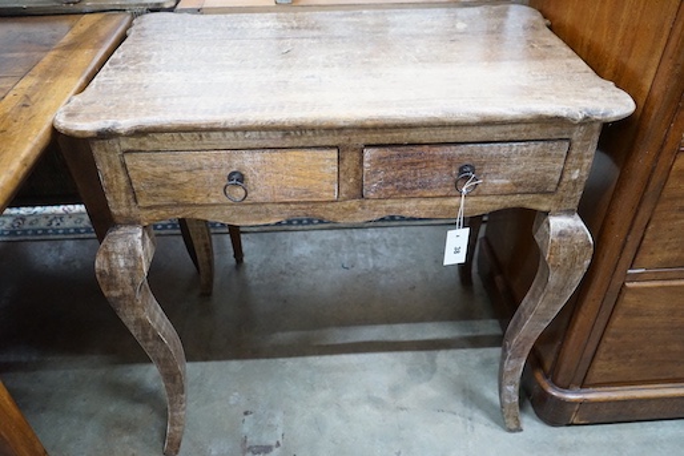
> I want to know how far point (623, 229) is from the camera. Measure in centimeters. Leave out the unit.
144
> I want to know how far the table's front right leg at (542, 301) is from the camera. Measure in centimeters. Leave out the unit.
150
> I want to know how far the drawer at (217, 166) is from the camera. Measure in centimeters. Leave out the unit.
133
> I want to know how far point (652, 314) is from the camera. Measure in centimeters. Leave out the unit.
156
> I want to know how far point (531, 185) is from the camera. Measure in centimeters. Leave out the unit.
137
